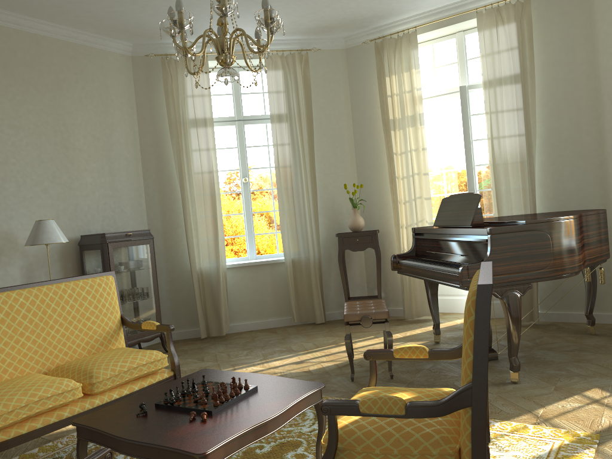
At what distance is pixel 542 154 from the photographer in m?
5.63

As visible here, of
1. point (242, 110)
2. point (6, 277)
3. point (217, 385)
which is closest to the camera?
point (217, 385)

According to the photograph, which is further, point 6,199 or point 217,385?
point 6,199

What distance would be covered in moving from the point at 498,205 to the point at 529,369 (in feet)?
6.71

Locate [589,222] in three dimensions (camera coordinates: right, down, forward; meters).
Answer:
(2.36, -0.06, 4.40)

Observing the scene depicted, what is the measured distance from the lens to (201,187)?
6.40 metres

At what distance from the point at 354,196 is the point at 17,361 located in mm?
4576

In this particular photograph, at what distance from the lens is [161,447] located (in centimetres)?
212

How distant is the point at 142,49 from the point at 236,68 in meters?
1.19

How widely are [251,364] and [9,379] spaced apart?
2.37m

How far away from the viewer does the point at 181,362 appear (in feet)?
17.7

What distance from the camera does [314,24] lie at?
6231 millimetres

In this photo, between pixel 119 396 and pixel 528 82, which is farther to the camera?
pixel 528 82

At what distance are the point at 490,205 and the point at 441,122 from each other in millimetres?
1226

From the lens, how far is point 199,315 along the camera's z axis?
6339 mm

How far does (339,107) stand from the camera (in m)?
6.88

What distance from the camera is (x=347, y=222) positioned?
6904 millimetres

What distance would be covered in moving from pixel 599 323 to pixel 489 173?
1.95 meters

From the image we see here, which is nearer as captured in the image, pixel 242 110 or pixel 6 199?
pixel 6 199

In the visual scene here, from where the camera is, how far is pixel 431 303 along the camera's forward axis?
5239mm

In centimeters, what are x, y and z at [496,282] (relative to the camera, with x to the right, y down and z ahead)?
(137, 38, 380)

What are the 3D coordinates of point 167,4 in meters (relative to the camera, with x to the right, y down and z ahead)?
(-1.39, -2.25, 5.30)

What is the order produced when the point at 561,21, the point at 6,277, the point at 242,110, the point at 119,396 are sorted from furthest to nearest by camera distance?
the point at 242,110 > the point at 561,21 > the point at 6,277 > the point at 119,396
